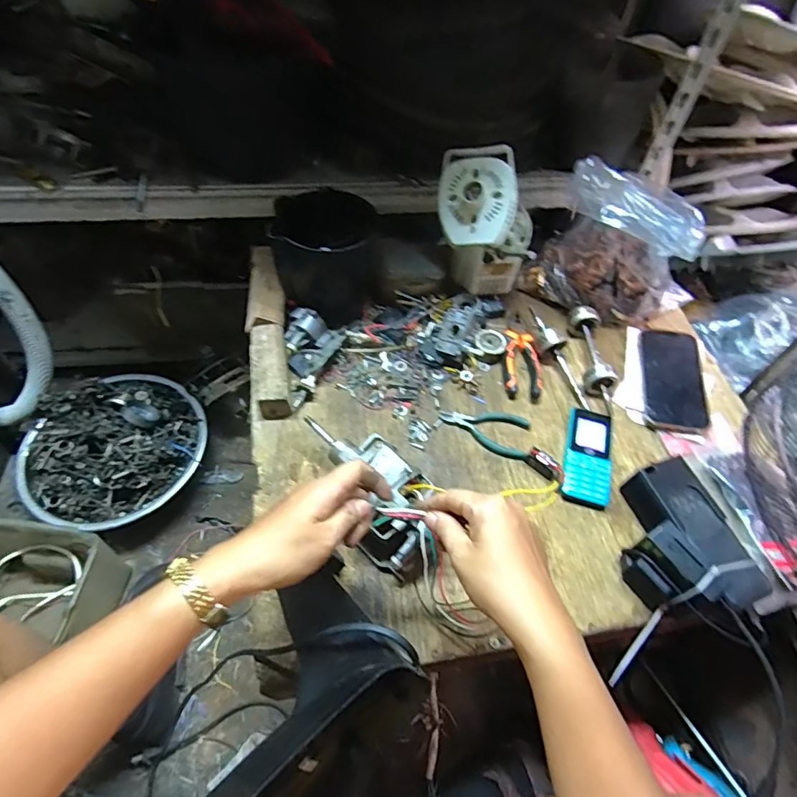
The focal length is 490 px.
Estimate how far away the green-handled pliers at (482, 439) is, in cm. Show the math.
Edge pixels: (439, 415), (529, 430)
Real size across the view ≈ 11.4 cm
Size in pixels = √((529 − 439)² + (430 − 415)²) = 91 px
Depth = focal length × real size / size in pixels = 490 × 11.4 / 91 = 61.4 cm
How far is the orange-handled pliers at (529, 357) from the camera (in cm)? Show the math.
Edge pixels: (512, 328), (514, 399)
Real size across the view ≈ 9.9 cm
Size in pixels = √((514 − 512)² + (399 − 328)²) = 71 px
Depth = focal length × real size / size in pixels = 490 × 9.9 / 71 = 68.3 cm
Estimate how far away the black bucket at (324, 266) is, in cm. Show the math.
Edge pixels: (331, 188), (331, 328)
Real size across the view ≈ 19.0 cm
Size in pixels = 328 − 188 = 140 px
Depth = focal length × real size / size in pixels = 490 × 19.0 / 140 = 66.5 cm
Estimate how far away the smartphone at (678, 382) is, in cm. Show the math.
Edge pixels: (671, 331), (679, 432)
Real size across the view ≈ 13.7 cm
Size in pixels = √((679 − 671)² + (432 − 331)²) = 101 px
Depth = focal length × real size / size in pixels = 490 × 13.7 / 101 = 66.5 cm
